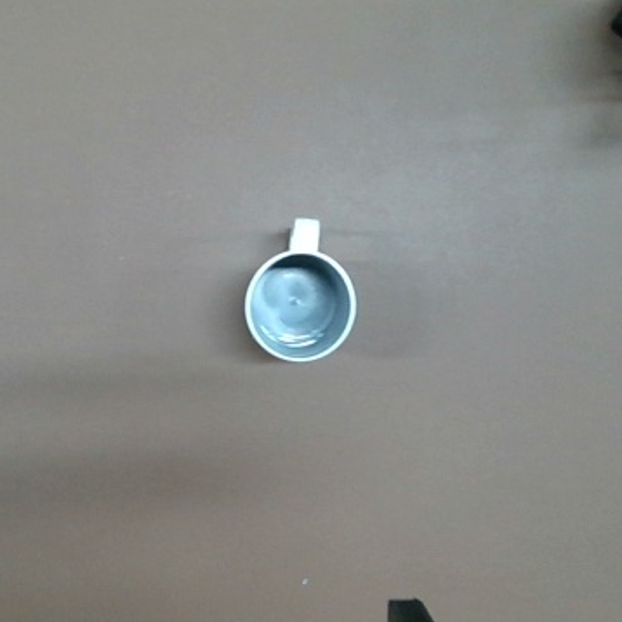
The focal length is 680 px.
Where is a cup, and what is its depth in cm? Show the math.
Pixel: (299, 299)
Opposite edges: (267, 349), (334, 261)
Size in pixels = sqrt((334 - 267)**2 + (349 - 261)**2) = 111 px
Actual size ~ 9.5 cm
Distance from the camera = focal length * actual size / size in pixels = 680 * 9.5 / 111 = 58.2 cm
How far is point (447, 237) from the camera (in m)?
0.60
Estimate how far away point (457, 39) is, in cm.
57.2
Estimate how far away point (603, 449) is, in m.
0.62
